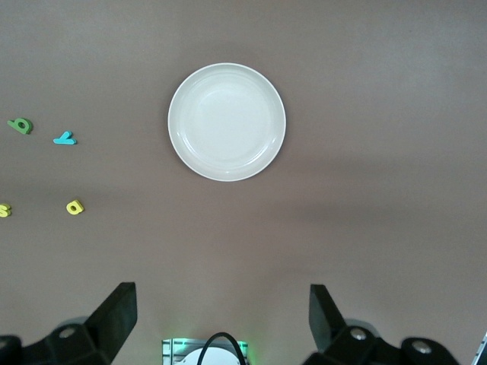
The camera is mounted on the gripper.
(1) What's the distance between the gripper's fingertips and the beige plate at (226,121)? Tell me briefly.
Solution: Straight-line range from the fingertips to the beige plate: 389mm.
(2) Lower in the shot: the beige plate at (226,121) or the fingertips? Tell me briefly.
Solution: The fingertips are lower in the shot.
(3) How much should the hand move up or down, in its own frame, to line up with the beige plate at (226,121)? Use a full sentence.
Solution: The up/down offset of the beige plate at (226,121) from the tool axis, in the gripper's frame, is 127mm up.
